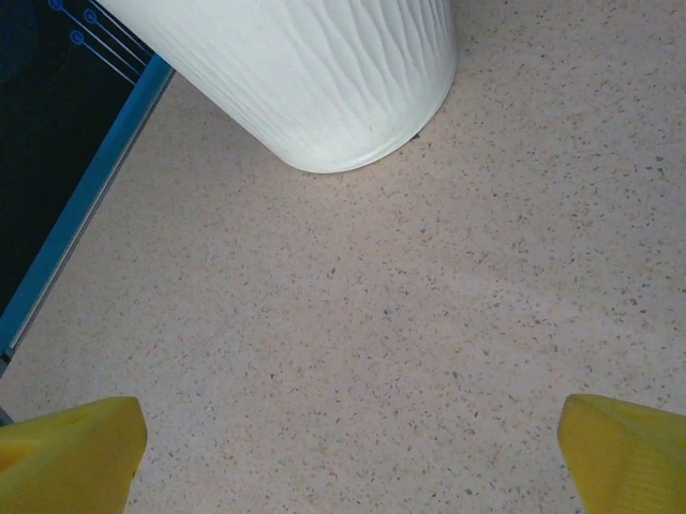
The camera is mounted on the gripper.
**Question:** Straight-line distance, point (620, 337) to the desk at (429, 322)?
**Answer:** 123 mm.

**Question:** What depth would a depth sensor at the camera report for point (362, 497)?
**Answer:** 294 mm.

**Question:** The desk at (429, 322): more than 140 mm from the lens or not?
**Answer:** Yes.

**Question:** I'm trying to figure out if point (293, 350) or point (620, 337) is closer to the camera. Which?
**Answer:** Point (620, 337).

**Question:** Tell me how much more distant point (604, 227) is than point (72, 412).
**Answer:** 207 mm.

